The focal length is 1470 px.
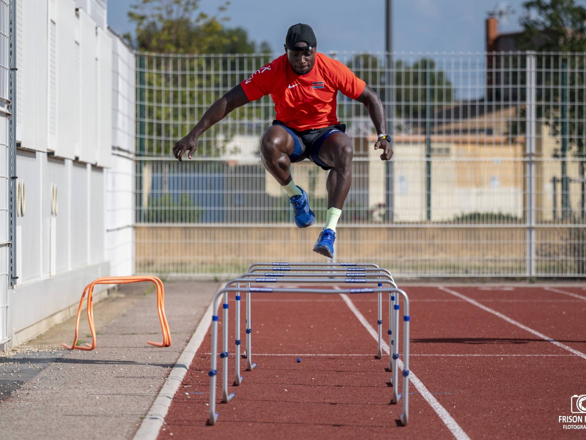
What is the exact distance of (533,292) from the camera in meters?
26.4

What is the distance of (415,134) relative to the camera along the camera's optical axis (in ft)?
93.7

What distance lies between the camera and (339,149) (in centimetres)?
1169

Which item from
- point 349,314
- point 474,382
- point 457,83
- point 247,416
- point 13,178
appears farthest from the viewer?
point 457,83

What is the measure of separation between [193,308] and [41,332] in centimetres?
471

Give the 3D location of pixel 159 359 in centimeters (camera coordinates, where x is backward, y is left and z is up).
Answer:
(-1377, 125, -130)

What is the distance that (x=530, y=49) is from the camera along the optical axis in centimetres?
3688

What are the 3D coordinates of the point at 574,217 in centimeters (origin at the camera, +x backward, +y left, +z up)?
(-2808, -538, 4)

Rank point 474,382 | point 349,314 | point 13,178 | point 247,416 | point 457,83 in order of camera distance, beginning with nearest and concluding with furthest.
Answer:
point 247,416
point 474,382
point 13,178
point 349,314
point 457,83

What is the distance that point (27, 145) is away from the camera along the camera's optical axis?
50.5ft

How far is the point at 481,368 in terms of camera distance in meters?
13.3

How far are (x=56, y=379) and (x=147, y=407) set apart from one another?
2.04 m

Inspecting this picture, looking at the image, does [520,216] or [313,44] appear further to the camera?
[520,216]

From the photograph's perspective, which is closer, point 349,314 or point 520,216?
point 349,314

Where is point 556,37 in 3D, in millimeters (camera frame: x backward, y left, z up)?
(-35126, -6312, 4363)

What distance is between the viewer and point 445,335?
1718 cm

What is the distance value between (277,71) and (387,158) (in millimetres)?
1124

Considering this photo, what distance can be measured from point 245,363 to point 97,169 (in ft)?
32.6

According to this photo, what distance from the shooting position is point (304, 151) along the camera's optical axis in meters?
12.2

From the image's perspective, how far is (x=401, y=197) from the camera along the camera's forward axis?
28.1 meters

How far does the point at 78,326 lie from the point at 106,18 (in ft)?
30.3

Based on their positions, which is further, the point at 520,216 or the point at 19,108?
the point at 520,216

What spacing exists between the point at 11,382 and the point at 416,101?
1765 centimetres
